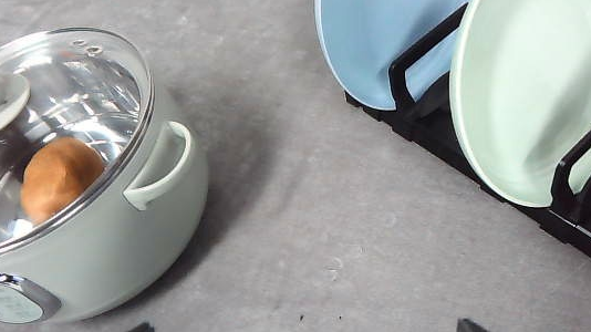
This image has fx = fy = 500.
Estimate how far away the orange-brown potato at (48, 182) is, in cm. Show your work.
Real size: about 7.8 cm
Endpoints: (23, 208), (86, 145)
Size in the image = sqrt((86 - 23)^2 + (208 - 145)^2) = 89 px
Depth = focal length * real size / size in the image = 500 * 7.8 / 89 = 43.8 cm
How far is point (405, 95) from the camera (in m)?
0.472
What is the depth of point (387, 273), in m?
0.423
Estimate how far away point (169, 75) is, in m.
0.629
